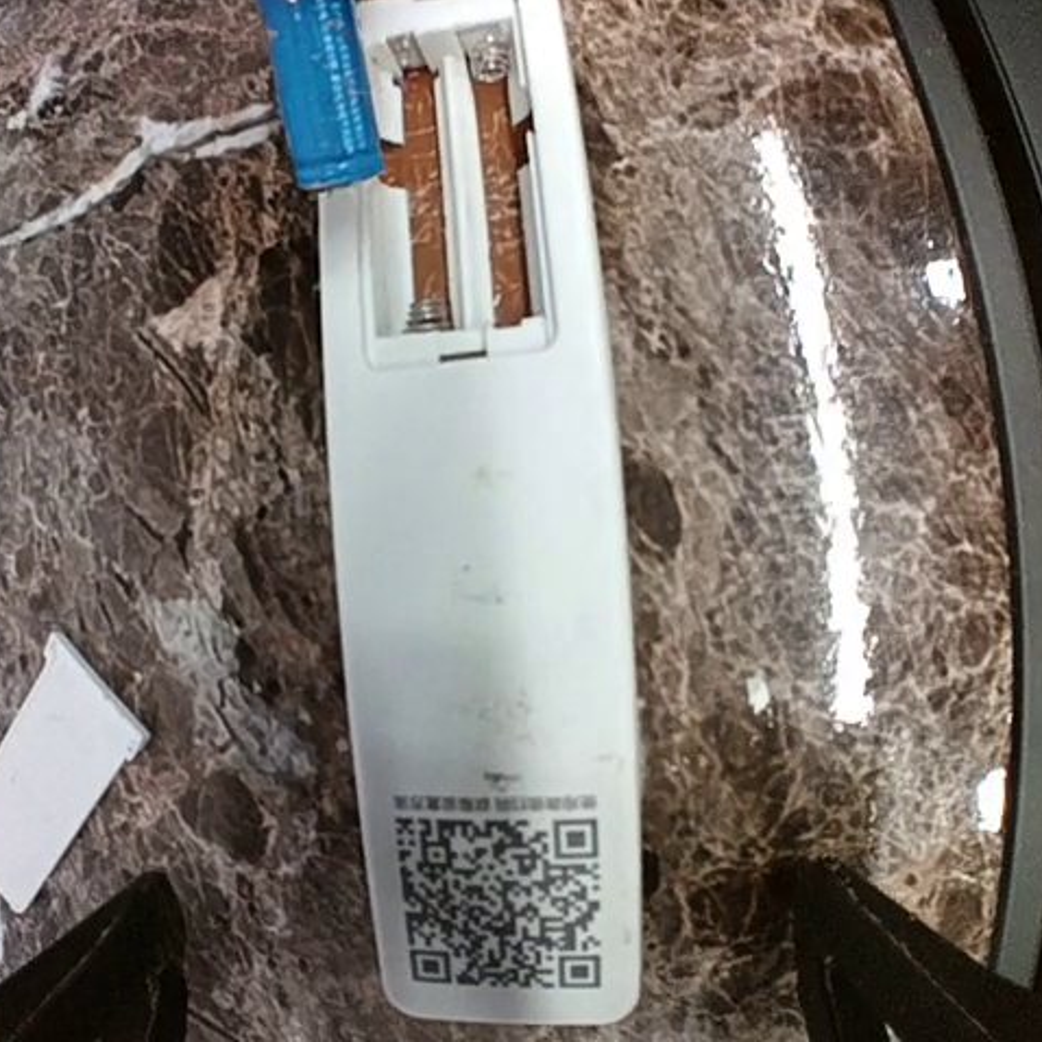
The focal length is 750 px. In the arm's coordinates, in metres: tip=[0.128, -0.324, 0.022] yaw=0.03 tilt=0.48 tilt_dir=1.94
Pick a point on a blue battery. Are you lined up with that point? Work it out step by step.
Blue battery: at (314, 49)
Going straight down, the gripper lands at: (492, 918)
Gap right in the picture ≈ -0.011 m
Gap up in the picture ≈ 0.101 m
Picture right, in the arm's axes = (cos(yaw), sin(yaw)) = (cos(0.03), sin(0.03)) = (1.000, 0.030)
Picture up, in the arm's axes = (-sin(yaw), cos(yaw)) = (-0.030, 1.000)
Move = gap right × picture right + gap up × picture up = -0.011 × (1.000, 0.030) + 0.101 × (-0.030, 1.000) = (-0.014, 0.101) m
New position = tip + move = (0.128, -0.324) + (-0.014, 0.101) = (0.114, -0.223) m
Length of the move = √((-0.014)² + 0.101²) = 0.102 m
Lined up (within 0.02 m)? 0.102 ≥ 0.02, so no
